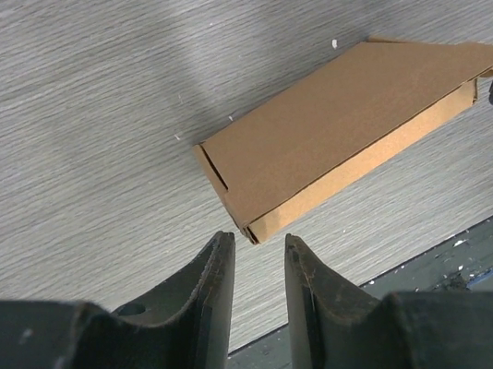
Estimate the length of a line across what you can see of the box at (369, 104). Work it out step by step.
Actual span ≈ 13.0 cm
Edge pixels: (221, 199), (468, 42)
Span in the image = √((468 - 221)² + (199 - 42)²) = 293 px
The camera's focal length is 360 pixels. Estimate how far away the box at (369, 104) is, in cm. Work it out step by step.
Distance from the camera = focal length · actual span / span in the image = 360 · 13.0 / 293 = 16.0 cm
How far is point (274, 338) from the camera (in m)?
0.298
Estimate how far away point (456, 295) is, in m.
0.034
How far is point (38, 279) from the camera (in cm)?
22.4
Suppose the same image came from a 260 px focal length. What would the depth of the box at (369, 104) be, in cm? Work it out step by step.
Distance from the camera = focal length · actual span / span in the image = 260 · 13.0 / 293 = 11.5 cm
